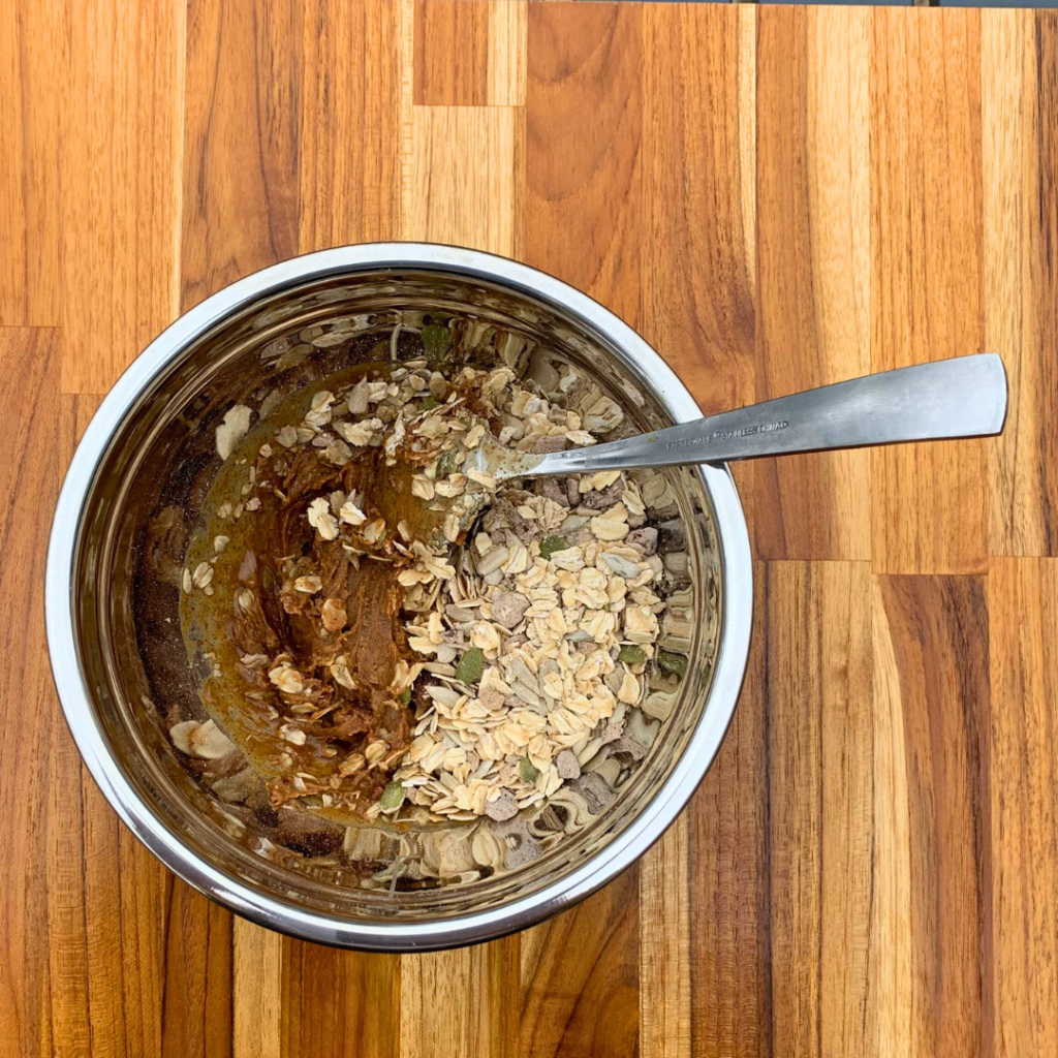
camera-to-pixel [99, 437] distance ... 16.2 inches
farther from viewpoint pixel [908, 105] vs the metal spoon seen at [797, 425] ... pixel [908, 105]
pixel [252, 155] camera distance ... 19.3 inches
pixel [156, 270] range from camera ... 19.3 inches
